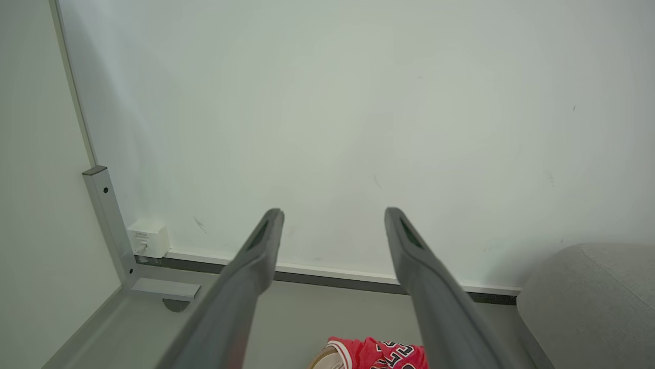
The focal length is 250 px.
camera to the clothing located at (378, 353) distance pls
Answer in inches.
about 17.9 inches

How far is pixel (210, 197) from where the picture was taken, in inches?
about 26.2 inches

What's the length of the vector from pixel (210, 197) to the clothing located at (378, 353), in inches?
about 21.3 inches

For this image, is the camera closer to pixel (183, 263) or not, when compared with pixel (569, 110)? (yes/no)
no

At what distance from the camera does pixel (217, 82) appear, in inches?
about 21.3 inches

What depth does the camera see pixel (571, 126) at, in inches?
about 21.4 inches

